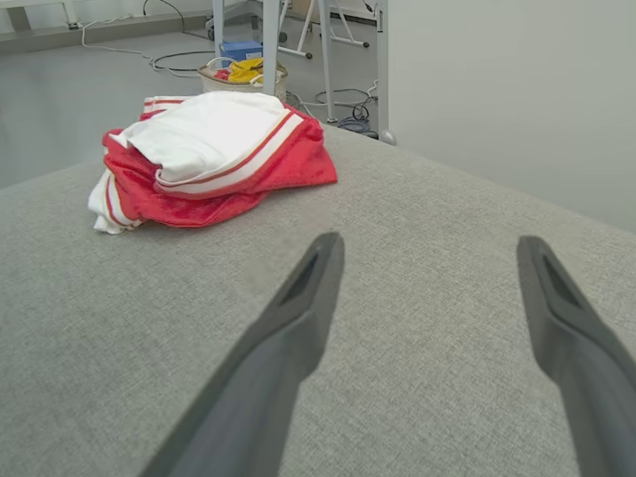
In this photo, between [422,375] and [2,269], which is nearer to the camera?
[422,375]

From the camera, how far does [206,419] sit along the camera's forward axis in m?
0.068

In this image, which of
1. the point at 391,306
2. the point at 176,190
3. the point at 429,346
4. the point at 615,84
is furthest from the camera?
the point at 615,84

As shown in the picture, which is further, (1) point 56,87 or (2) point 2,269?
(1) point 56,87

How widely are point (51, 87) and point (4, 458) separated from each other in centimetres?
244.4

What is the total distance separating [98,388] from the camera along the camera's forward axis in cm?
25.1

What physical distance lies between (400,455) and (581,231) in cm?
23.6

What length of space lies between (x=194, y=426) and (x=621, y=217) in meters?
0.601

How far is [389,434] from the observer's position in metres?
0.199

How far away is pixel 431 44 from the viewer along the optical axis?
2.103 feet

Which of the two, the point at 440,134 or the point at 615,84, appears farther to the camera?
the point at 440,134

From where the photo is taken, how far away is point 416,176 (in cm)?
40.7

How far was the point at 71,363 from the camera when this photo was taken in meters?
0.269

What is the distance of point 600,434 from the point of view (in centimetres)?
5.8

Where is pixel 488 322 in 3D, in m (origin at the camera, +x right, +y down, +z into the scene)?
(0.098, 0.050, 0.240)

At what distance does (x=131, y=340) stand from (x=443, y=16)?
0.579 metres

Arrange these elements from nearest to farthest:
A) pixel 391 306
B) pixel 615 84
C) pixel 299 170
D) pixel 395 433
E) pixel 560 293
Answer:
pixel 560 293 < pixel 395 433 < pixel 391 306 < pixel 299 170 < pixel 615 84

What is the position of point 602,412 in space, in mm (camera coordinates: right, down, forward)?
(42, 27, 59)

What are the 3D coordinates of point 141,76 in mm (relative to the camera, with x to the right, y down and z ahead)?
(-846, -795, 2287)

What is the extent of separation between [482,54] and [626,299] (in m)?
0.450

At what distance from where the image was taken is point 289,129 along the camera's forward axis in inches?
15.65

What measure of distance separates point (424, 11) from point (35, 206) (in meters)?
0.547

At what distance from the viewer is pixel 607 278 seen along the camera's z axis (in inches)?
10.29
